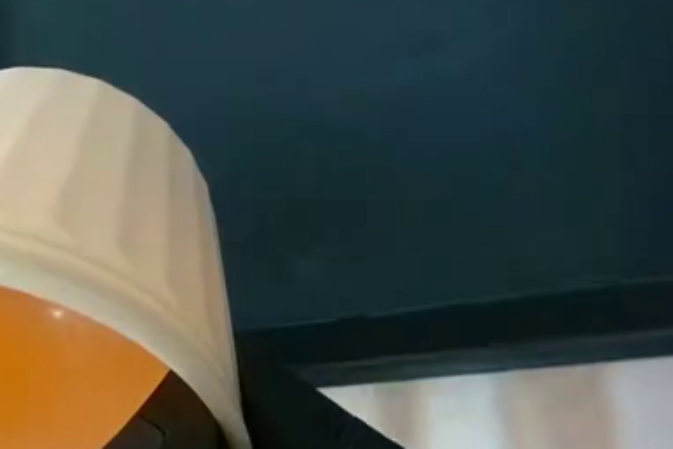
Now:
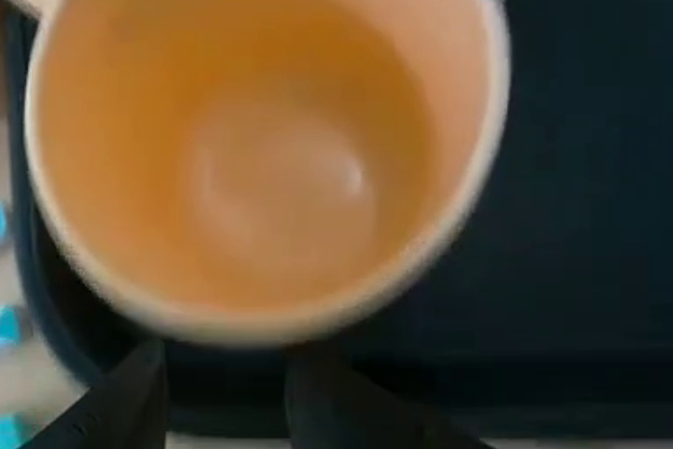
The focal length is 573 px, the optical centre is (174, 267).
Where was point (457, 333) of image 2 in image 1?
[312, 307]
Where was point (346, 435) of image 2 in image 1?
on the gripper
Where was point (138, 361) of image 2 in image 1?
on the gripper
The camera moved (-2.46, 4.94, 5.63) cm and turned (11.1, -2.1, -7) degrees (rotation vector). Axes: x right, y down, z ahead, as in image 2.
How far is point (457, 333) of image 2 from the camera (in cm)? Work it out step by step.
Match in image 1: (312, 307)
Lens distortion: small
Corrected for the turn = (312, 307) rotated by (-11.1, 2.1, 7) degrees = (327, 441)
Shift in x = 327 - 457 = -130 px
Pixels from centre = 327 - 174 = 153 px
Depth = (focal length * move right - pixels from centre * move ahead) / shift = (573 * (-2.46) - 153 * 5.63) / (-130) = (-1409.58 - 861.39) / (-130) = -2270.97 / (-130) = 17.5 cm
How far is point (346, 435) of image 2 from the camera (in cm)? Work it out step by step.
Match in image 1: it moves with the camera, so can't triangulate
Depth by eye ~ 7.6 cm
